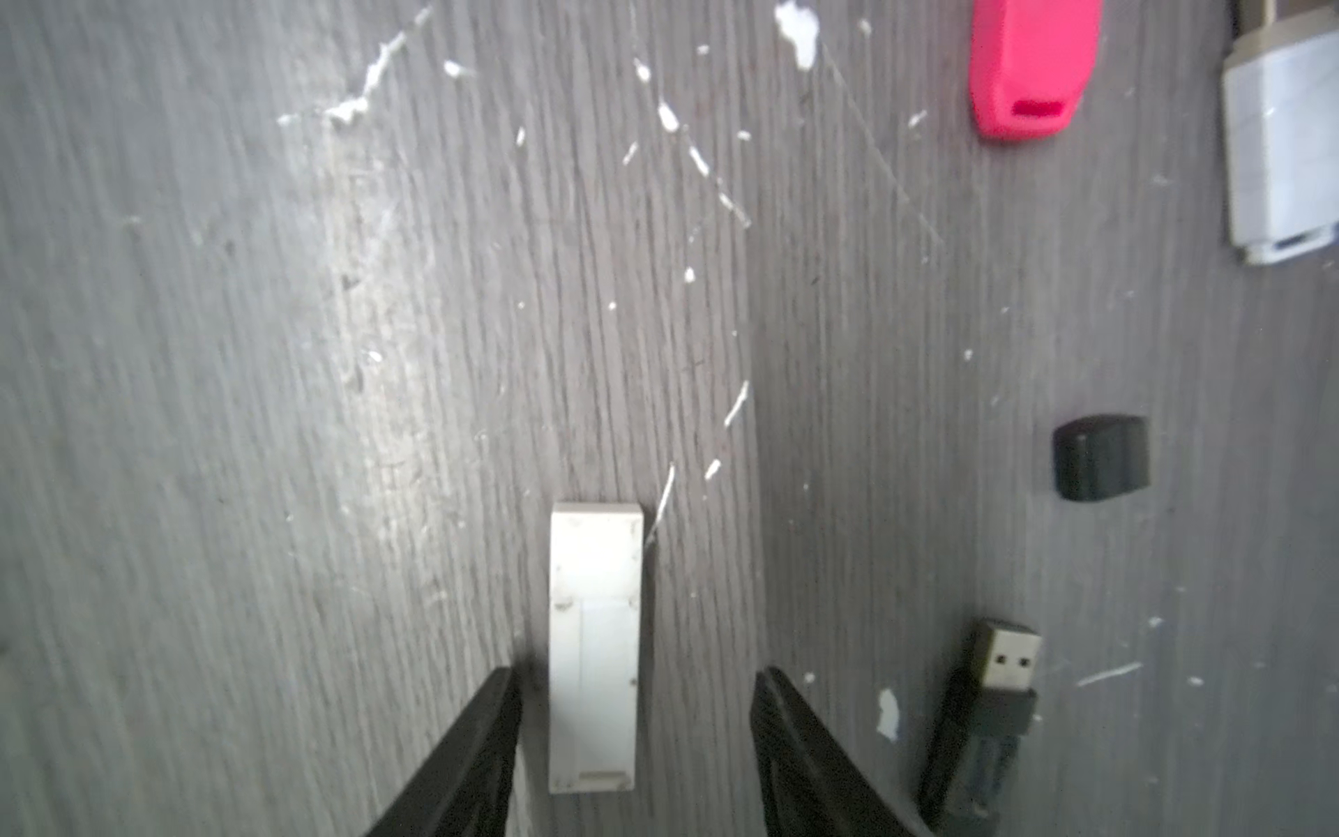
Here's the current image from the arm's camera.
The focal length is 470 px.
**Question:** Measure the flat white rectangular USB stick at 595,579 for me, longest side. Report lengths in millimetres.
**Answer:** 56 mm.

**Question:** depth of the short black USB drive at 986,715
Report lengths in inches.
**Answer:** 4 in.

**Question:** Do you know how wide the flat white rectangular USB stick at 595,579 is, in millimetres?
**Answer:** 18 mm.

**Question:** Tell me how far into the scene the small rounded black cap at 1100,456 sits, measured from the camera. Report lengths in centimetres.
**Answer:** 10 cm.

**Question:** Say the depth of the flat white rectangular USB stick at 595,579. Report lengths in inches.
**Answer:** 3 in.

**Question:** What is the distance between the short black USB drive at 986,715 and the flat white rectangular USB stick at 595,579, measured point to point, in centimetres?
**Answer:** 9 cm.

